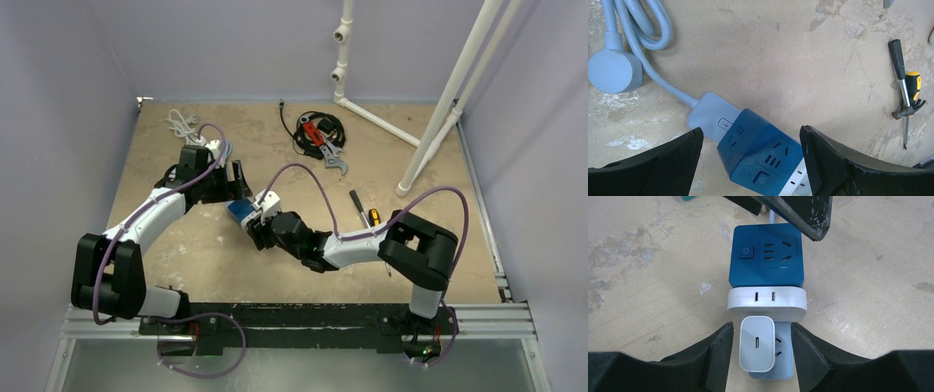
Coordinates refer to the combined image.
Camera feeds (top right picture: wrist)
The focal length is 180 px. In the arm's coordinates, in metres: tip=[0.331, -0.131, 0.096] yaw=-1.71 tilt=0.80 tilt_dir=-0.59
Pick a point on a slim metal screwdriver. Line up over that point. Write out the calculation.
Slim metal screwdriver: pixel (912, 83)
Spot straight below the gripper: (741, 118)
Gap right in the picture ~ 0.373 m
Gap up in the picture ~ 0.030 m
Picture right, in the arm's axes = (cos(yaw), sin(yaw)) = (cos(-1.71), sin(-1.71)) = (-0.139, -0.990)
Picture up, in the arm's axes = (-sin(yaw), cos(yaw)) = (0.990, -0.139)
Move = gap right * picture right + gap up * picture up = 0.373 * (-0.139, -0.990) + 0.030 * (0.990, -0.139) = (-0.022, -0.373) m
Target = tip + move = (0.331, -0.131) + (-0.022, -0.373) = (0.309, -0.504) m
Distance to move = sqrt((-0.022)**2 + (-0.373)**2) = 0.374 m
Lined up before moving (within 0.02 m)? 0.374 >= 0.02, so no
